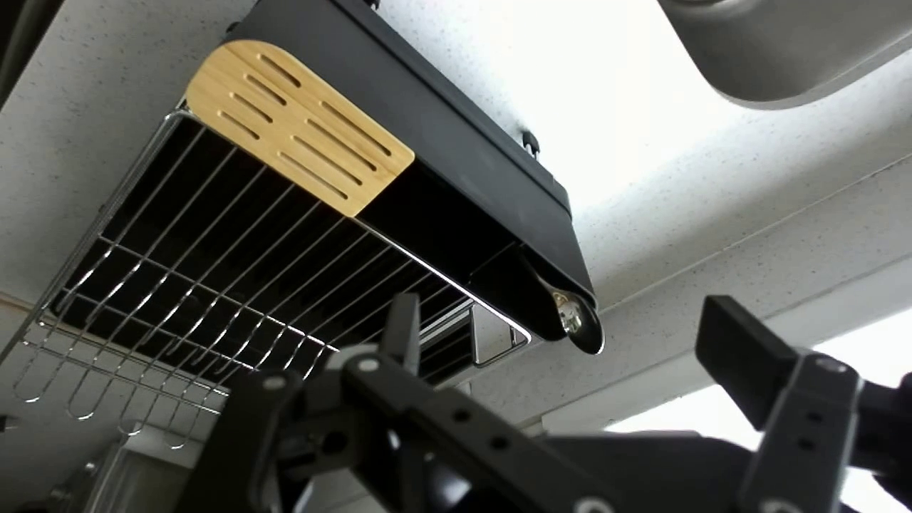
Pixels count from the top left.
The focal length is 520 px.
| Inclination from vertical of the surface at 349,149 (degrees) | 86° |
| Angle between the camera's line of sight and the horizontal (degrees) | 45° |
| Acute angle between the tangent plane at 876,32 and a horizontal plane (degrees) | 89° |
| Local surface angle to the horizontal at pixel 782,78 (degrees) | 86° |
